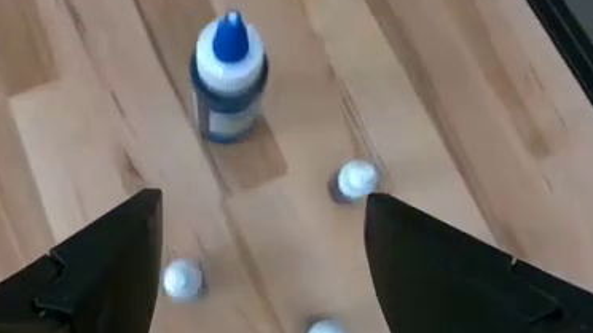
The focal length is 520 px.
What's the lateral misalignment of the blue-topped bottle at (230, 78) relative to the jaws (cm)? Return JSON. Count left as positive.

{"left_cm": 0.9}

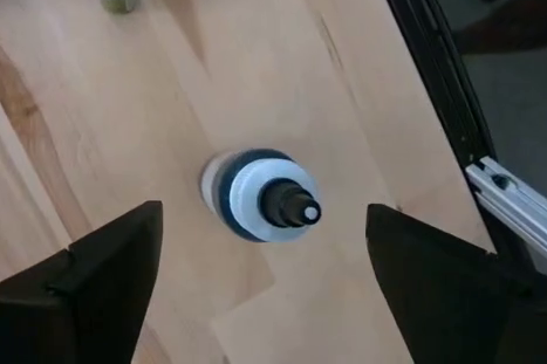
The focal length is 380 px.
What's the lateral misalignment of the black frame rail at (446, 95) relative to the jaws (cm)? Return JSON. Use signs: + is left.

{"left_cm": -11.7}

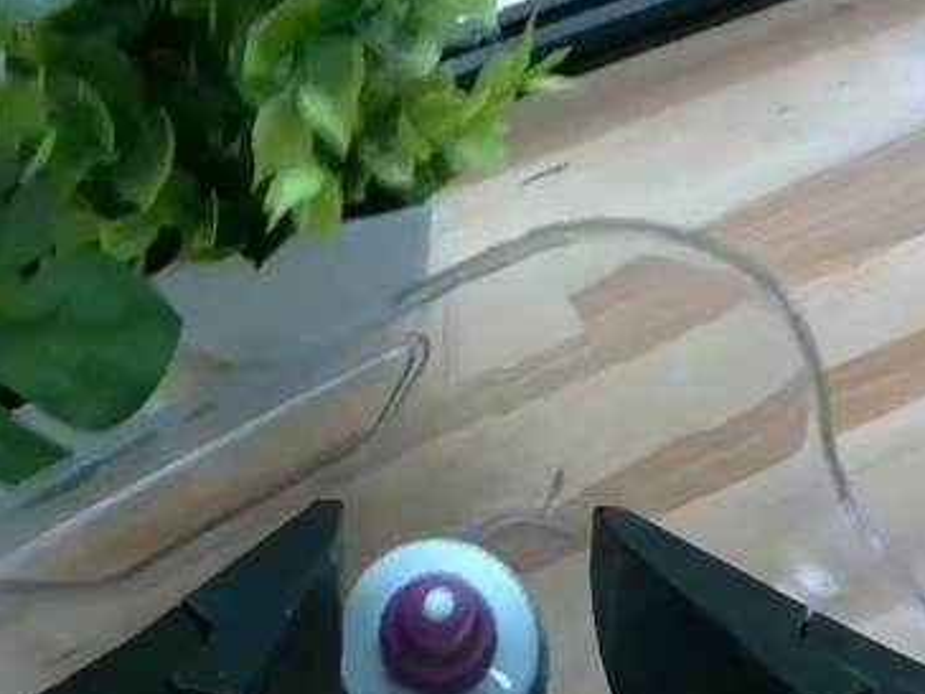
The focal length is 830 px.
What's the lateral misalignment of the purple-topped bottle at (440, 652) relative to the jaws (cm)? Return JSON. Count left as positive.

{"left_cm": 0.6}

